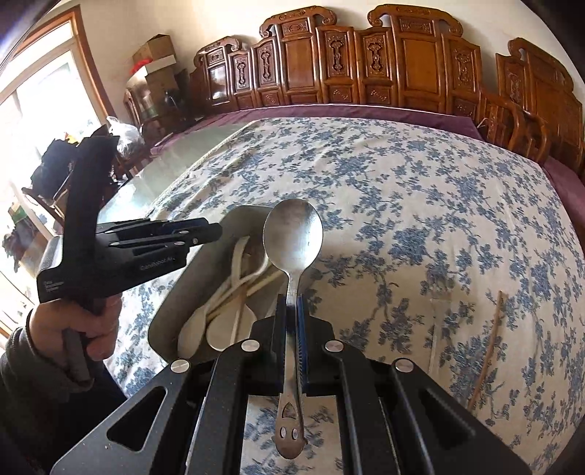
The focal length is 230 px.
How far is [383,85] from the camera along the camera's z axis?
90.1 centimetres

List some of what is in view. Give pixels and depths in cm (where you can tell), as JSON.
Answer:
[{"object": "metal spoon", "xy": [293, 237], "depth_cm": 15.3}, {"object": "wooden chopstick", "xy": [489, 351]}]

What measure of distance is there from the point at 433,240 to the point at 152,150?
1.808 metres

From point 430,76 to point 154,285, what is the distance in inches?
54.31

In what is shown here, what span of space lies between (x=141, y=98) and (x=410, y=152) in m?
2.074

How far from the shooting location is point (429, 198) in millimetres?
302

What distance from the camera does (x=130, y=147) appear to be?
1360 millimetres

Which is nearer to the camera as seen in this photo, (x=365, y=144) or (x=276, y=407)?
(x=276, y=407)

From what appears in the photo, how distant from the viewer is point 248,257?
0.285 m

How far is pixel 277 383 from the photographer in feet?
0.211

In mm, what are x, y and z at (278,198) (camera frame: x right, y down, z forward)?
(-22, -81, 374)

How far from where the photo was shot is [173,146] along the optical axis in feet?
2.674

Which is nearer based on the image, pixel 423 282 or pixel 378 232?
pixel 423 282

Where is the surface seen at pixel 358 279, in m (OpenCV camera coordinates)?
(0.076, 0.037, 0.247)

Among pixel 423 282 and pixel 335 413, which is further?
pixel 423 282

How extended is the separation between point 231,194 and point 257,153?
16.8cm

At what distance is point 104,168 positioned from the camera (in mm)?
98

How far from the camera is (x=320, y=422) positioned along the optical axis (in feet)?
0.513
